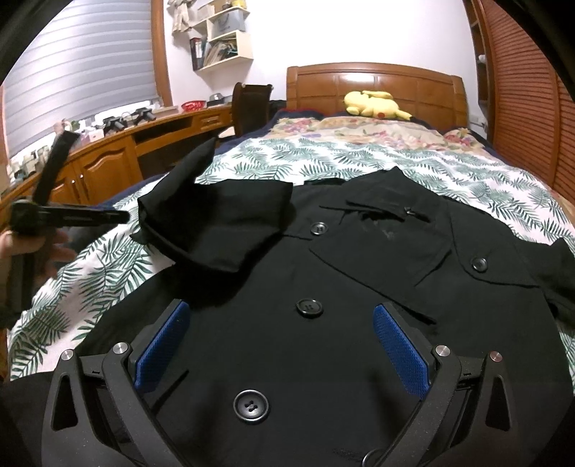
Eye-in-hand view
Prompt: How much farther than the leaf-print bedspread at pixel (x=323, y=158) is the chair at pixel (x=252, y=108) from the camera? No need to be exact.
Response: roughly 24 inches

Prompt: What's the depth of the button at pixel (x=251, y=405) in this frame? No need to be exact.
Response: roughly 4 inches

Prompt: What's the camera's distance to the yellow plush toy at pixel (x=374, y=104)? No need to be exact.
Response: roughly 45 inches

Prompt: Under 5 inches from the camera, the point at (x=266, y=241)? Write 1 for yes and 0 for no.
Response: 0

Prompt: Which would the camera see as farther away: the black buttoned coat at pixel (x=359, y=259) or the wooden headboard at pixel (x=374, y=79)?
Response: the wooden headboard

